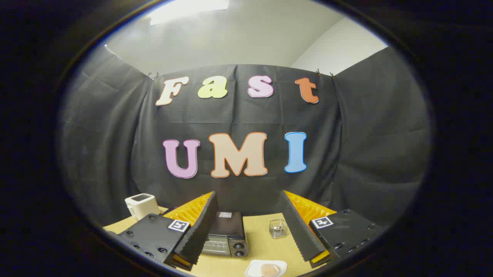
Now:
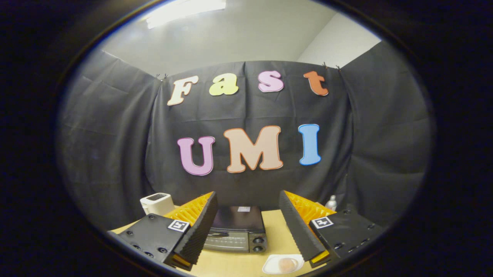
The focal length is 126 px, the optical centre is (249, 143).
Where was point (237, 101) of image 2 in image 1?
[225, 105]
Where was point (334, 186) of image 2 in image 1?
[319, 193]
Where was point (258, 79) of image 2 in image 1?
[248, 83]
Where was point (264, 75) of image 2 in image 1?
[254, 80]
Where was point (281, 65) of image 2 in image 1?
[273, 70]
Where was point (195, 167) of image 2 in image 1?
[179, 170]
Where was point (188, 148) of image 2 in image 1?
[173, 150]
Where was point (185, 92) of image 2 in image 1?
[174, 93]
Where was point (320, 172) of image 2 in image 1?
[305, 180]
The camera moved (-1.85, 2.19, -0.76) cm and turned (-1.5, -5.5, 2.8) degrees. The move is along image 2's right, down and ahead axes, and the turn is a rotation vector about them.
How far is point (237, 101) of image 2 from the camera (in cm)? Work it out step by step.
Match in image 1: (225, 105)
Lens distortion: too large to triangulate
Depth by eye ≈ 85.1 cm
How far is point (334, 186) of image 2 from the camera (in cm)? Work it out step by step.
Match in image 1: (319, 193)
Lens distortion: too large to triangulate
Depth by eye ≈ 77.3 cm
